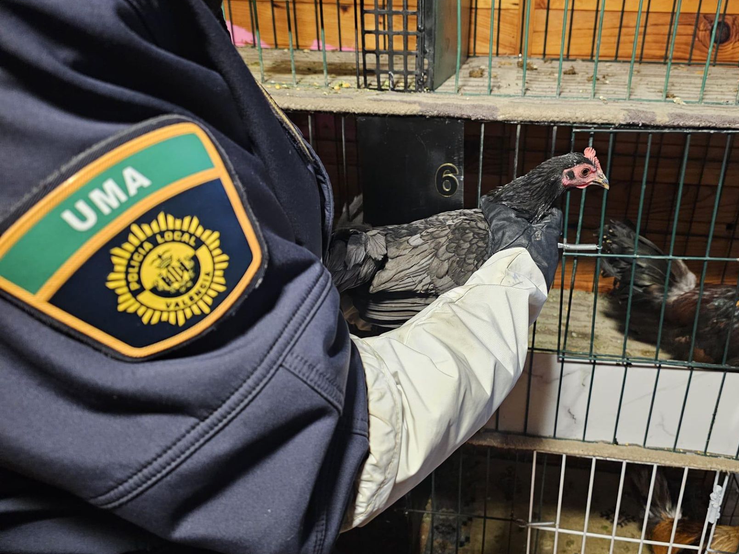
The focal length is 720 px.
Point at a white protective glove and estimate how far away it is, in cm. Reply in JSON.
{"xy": [444, 376], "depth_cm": 56.0}
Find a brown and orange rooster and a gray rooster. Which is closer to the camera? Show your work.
Brown and orange rooster: at (713, 305), depth ≈ 115.7 cm
Gray rooster: at (438, 243), depth ≈ 92.9 cm
Depths: 92.9 < 115.7
Closer: gray rooster
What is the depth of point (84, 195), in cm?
41.0
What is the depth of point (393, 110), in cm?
86.9
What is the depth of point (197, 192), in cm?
43.2
